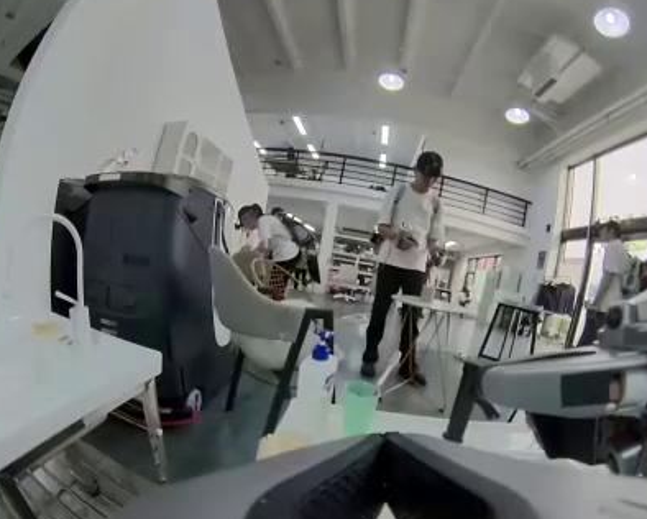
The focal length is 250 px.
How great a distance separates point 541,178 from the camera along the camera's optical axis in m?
4.91

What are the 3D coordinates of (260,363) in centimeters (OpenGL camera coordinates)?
(-23.5, -35.8, -82.9)

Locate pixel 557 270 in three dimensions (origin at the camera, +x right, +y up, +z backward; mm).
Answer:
(5458, 29, -4270)

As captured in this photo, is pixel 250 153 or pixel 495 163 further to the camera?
pixel 495 163

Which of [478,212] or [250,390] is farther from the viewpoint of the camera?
[478,212]

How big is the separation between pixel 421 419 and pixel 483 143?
6856 mm

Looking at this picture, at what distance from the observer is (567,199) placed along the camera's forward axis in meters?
4.17

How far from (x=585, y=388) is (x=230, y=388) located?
1322 millimetres

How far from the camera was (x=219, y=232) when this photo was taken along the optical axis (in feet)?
4.11

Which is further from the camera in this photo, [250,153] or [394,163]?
[394,163]

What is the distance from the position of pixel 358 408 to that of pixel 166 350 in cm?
88.0

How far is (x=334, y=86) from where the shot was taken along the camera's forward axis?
17.892 ft

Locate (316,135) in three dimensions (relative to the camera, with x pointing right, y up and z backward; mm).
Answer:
(-267, 3171, -6319)

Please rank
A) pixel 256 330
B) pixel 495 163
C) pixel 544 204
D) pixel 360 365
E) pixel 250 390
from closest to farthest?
pixel 256 330
pixel 250 390
pixel 360 365
pixel 544 204
pixel 495 163

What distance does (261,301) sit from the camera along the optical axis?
2.465ft

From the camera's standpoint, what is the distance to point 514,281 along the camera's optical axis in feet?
16.14

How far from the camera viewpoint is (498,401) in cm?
10.2

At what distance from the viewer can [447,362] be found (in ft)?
7.13

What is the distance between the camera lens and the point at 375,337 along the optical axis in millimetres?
1787

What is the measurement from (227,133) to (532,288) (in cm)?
675.7

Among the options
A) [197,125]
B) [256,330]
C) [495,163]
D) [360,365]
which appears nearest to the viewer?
[256,330]

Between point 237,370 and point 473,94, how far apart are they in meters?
6.74

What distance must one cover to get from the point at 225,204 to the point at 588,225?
6263 mm
